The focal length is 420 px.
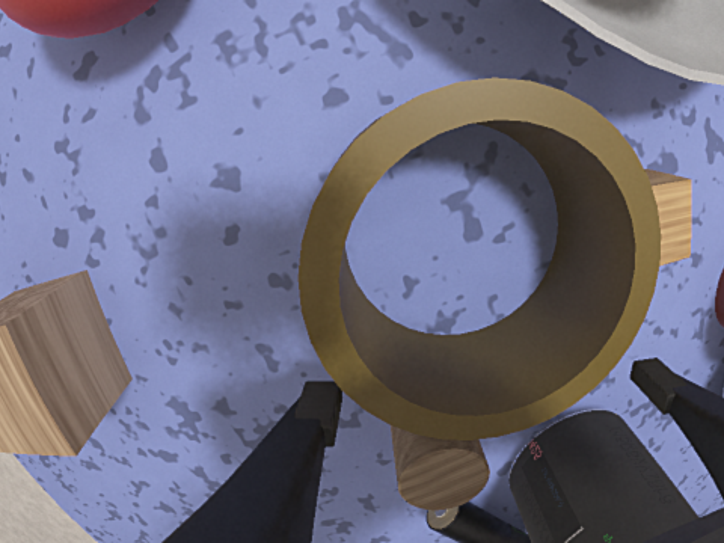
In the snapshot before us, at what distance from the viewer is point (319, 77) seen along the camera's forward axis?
4.76 inches

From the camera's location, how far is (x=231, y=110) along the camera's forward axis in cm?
12.4

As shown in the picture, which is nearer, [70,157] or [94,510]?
[70,157]

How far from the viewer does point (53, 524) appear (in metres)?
1.474

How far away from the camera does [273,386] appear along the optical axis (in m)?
0.158

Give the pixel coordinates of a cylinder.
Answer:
[438,469]

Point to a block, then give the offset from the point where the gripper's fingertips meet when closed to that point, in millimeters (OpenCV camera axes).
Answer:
(39, 367), offset (-144, -3, -11)

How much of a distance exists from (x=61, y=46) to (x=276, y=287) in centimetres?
12.6

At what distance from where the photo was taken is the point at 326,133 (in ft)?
0.416

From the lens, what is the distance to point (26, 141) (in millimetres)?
123

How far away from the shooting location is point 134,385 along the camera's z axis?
15.8 centimetres

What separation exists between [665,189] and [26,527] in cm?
288.3

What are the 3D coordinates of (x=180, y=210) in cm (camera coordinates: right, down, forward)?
(-6.3, -2.1, 13.4)

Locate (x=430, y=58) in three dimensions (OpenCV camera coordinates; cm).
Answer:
(2.1, -6.8, 11.9)

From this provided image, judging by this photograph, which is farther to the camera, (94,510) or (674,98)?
(94,510)

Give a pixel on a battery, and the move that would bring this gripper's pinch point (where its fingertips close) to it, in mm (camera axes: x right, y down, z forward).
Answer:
[474, 525], offset (11, 86, 50)

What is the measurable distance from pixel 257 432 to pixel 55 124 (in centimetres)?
14.9

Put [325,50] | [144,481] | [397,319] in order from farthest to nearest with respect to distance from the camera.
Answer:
1. [144,481]
2. [397,319]
3. [325,50]

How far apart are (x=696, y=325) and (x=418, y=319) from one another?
140 mm

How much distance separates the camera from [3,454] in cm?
131.4
